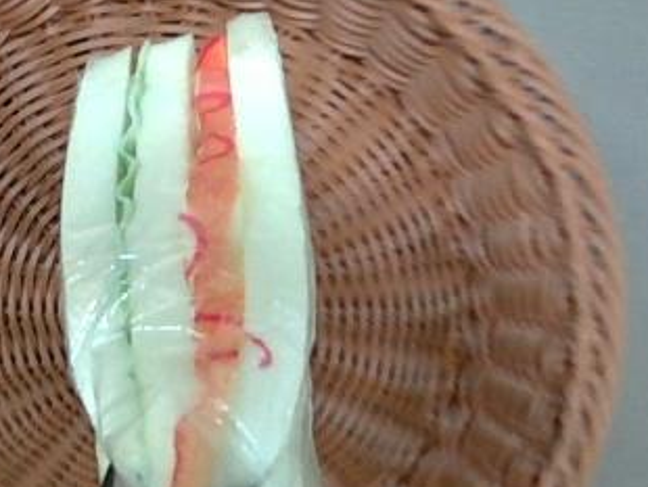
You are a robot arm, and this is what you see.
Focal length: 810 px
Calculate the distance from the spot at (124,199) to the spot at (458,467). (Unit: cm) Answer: 19.3cm
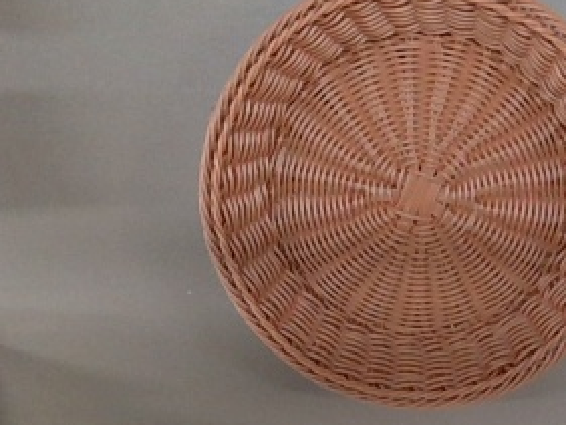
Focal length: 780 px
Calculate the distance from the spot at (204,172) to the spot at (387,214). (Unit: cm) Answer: 13.0cm
